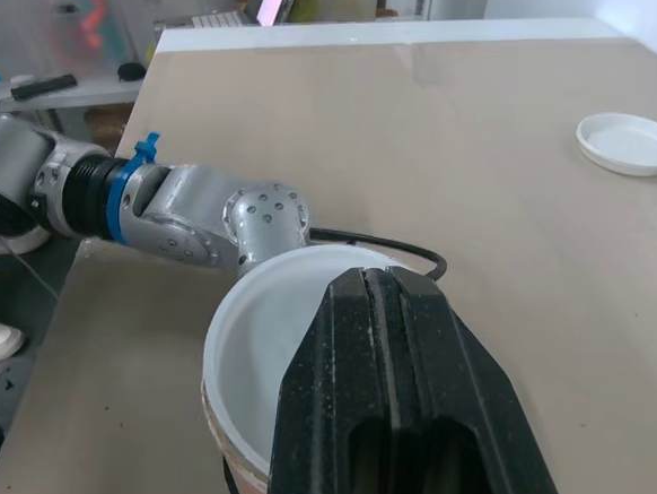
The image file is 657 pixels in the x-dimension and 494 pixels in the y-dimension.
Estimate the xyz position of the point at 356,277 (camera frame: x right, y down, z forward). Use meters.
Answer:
(0.005, 0.006, 0.085)

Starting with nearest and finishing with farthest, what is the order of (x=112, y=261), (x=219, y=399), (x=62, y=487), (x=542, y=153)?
1. (x=219, y=399)
2. (x=62, y=487)
3. (x=112, y=261)
4. (x=542, y=153)

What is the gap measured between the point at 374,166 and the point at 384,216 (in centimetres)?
7.5

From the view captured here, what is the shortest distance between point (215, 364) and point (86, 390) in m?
0.199

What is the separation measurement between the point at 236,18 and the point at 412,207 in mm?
860

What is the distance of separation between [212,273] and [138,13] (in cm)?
103.3

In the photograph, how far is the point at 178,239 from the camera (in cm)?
26.9

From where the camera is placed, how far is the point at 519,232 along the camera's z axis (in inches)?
14.09

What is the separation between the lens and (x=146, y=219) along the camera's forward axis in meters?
0.269

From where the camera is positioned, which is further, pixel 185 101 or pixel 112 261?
pixel 185 101

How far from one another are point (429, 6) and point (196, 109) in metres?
0.976

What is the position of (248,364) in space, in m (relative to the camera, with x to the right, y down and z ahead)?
(-0.019, 0.028, 0.108)

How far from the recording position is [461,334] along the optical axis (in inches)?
2.67

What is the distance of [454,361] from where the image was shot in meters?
0.062

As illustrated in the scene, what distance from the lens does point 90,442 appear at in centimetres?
23.5

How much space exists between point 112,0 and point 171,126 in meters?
0.817

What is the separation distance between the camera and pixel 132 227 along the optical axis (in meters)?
0.273

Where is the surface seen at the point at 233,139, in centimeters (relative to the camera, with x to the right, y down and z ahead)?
(-9.9, -11.1, 45.8)

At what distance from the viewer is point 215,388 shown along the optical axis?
0.097 meters

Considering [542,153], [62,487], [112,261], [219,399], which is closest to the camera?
[219,399]

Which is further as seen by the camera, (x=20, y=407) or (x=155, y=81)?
(x=155, y=81)

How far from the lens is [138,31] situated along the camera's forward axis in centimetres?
109.3
